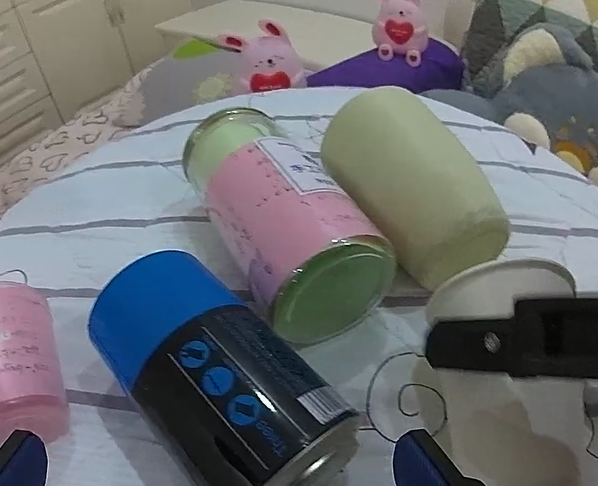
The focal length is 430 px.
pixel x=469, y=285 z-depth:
0.157 meters
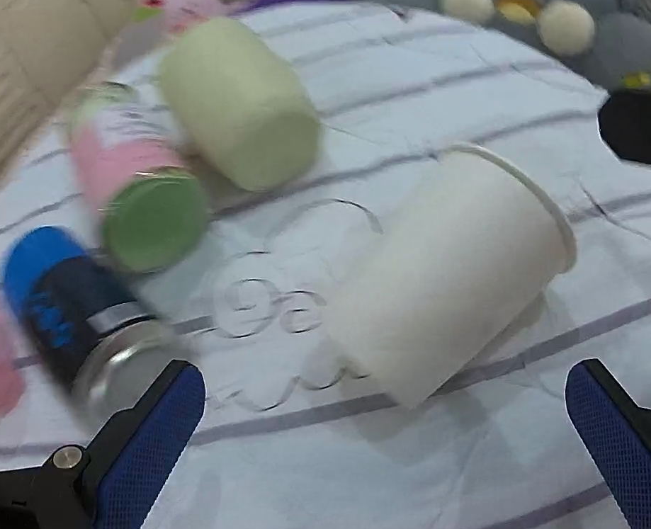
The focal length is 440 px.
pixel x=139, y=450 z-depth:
0.081 meters
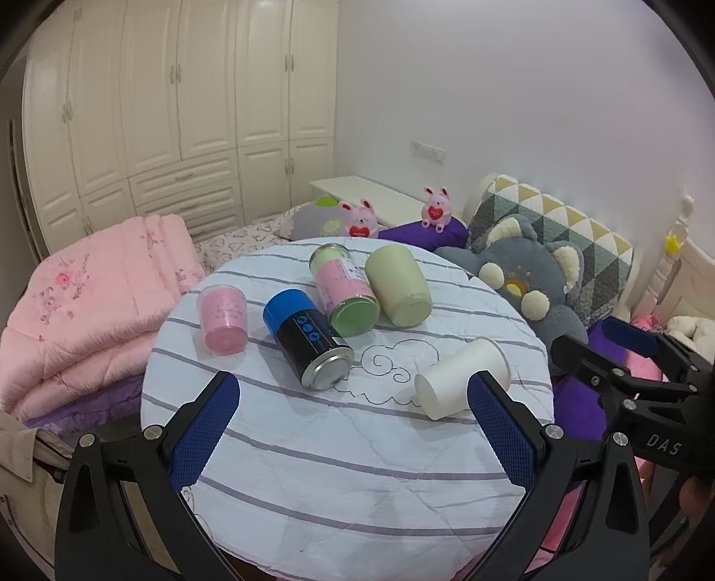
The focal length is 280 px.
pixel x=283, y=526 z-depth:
0.163 meters
